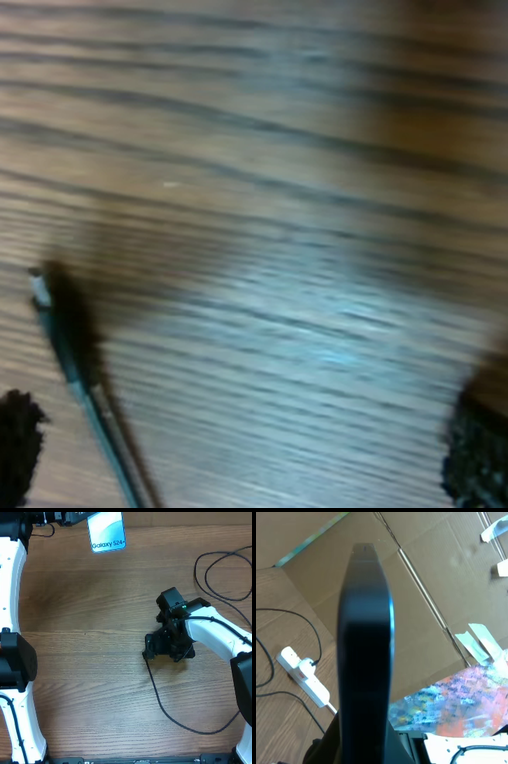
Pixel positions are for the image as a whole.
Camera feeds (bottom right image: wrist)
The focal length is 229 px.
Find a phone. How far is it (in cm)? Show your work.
Location: (366, 645)
Edges: (337, 653), (393, 653)
Size in pixels = 393 − 337 = 56 px
True size ≈ 1.2 cm
Distance = focal length × true size ÷ size in pixels = 229 × 1.2 ÷ 56 = 4.9 cm
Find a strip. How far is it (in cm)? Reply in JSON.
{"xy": [316, 690], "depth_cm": 66.8}
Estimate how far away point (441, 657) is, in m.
1.020
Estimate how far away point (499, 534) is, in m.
0.823
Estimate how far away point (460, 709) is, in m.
1.124
